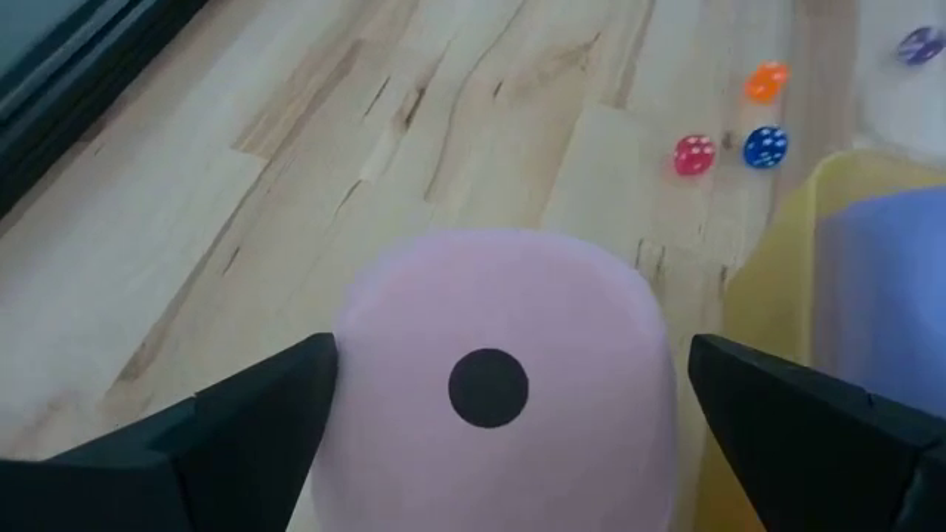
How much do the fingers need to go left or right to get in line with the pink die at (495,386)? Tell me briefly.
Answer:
0.6 centimetres to the left to line up with the pink die at (495,386).
